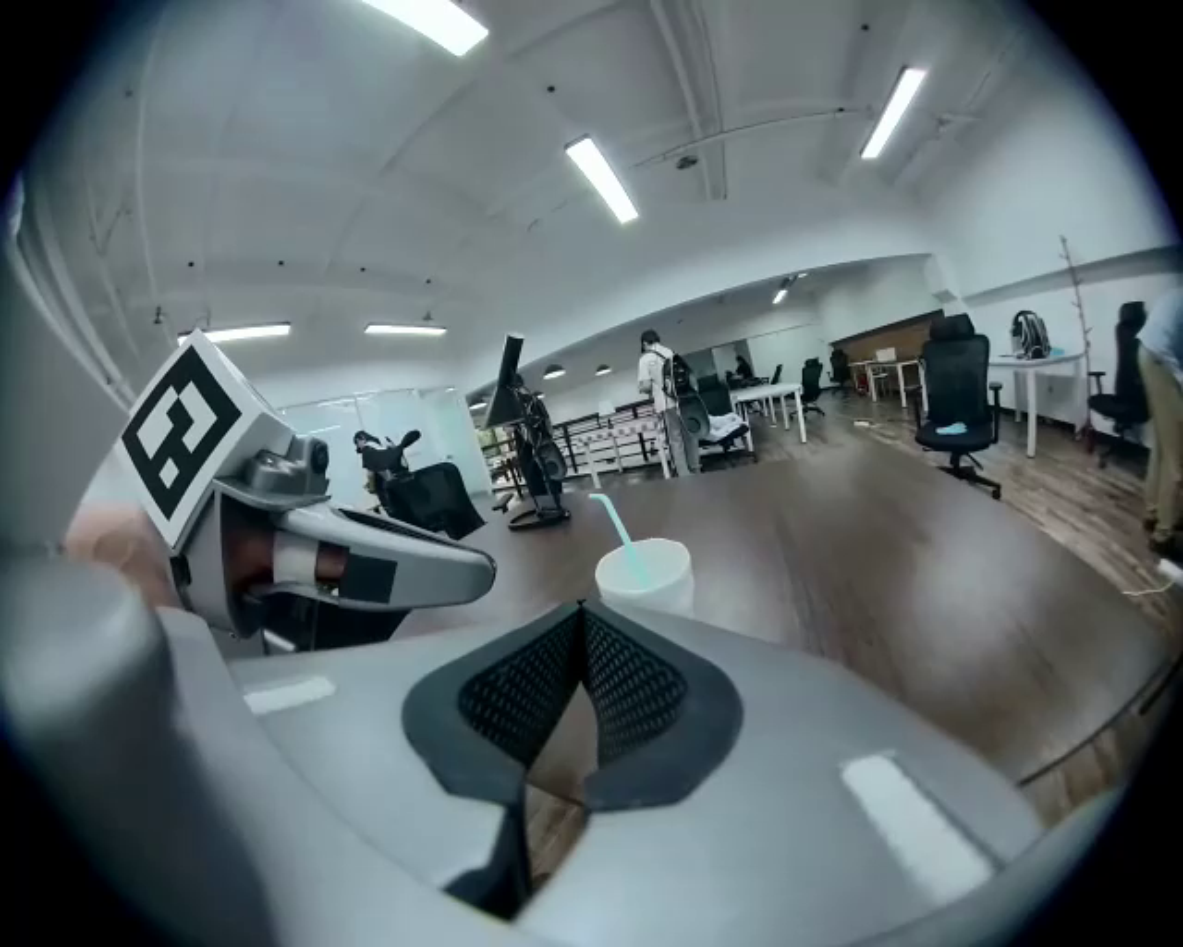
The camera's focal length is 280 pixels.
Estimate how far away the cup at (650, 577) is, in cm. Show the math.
Real span ≈ 9.6 cm
Endpoints: (596, 577), (694, 577)
Span in pixels = 694 − 596 = 98 px
Depth = focal length × real span / span in pixels = 280 × 9.6 / 98 = 27.4 cm
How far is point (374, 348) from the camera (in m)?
3.75
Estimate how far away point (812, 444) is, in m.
2.80
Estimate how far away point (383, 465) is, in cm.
114.0
